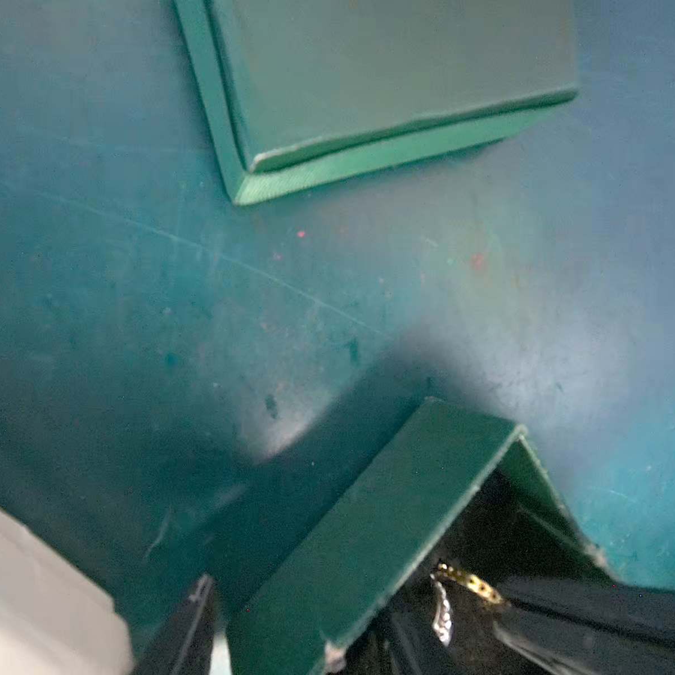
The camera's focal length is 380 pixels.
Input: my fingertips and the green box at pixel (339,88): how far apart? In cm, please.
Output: Around 10.1 centimetres
